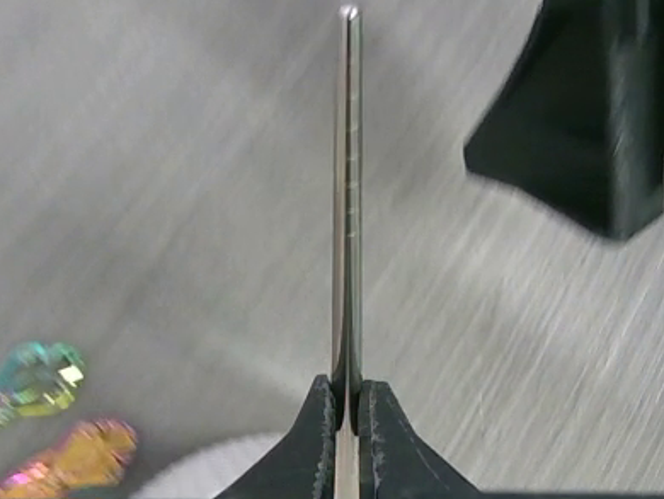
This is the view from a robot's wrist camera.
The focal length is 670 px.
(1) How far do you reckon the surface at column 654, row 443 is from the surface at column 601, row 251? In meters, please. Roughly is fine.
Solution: approx. 0.10 meters
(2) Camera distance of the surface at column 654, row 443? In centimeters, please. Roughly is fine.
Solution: approx. 32 centimeters
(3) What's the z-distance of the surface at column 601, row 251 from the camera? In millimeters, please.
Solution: approx. 329 millimeters
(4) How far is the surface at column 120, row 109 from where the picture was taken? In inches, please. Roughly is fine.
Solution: approx. 11 inches
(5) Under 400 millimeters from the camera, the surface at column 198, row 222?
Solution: yes
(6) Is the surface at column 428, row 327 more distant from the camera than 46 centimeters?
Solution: no
